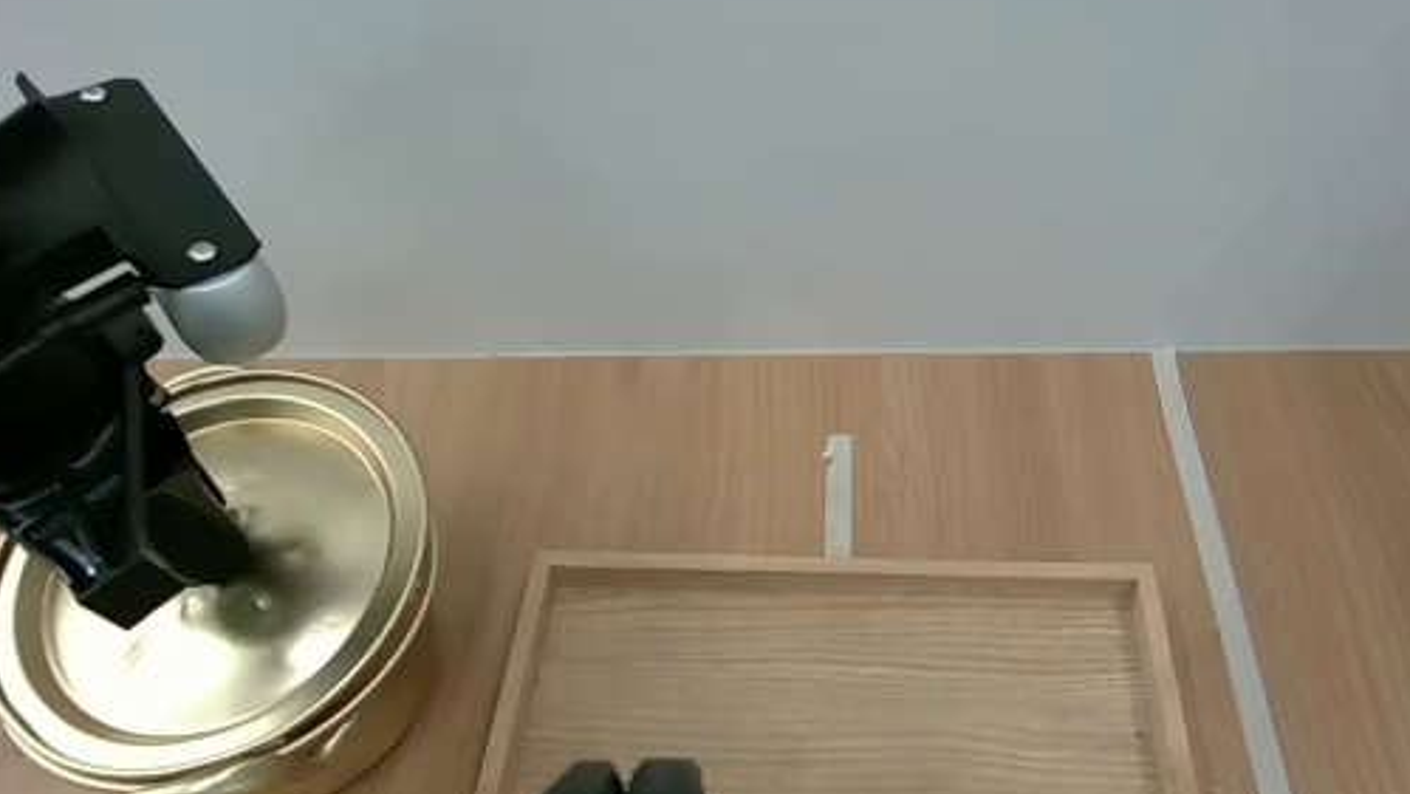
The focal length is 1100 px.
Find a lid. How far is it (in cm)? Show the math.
Position in the image: (241, 665)
Edges: (33, 758), (388, 421)
Size in the image = sqrt((388 - 33)**2 + (758 - 421)**2) = 489 px
Real size ~ 17.4 cm
Depth = focal length * real size / size in the image = 1100 * 17.4 / 489 = 39.1 cm
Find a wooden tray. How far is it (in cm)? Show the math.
Position in the image: (945, 750)
Edges: (486, 758), (1192, 775)
Size in the image = sqrt((1192 - 486)**2 + (775 - 758)**2) = 706 px
Real size ~ 25.8 cm
Depth = focal length * real size / size in the image = 1100 * 25.8 / 706 = 40.2 cm
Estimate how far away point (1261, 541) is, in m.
0.48
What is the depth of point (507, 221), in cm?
52.7
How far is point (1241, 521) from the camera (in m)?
0.49
